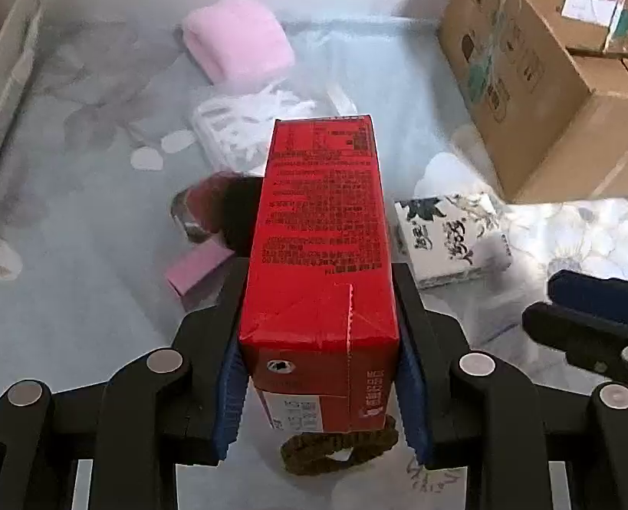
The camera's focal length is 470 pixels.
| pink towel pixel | (238, 47) |
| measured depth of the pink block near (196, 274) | 8.1 inches |
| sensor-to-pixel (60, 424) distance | 2.8 inches |
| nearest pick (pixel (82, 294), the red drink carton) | the red drink carton |
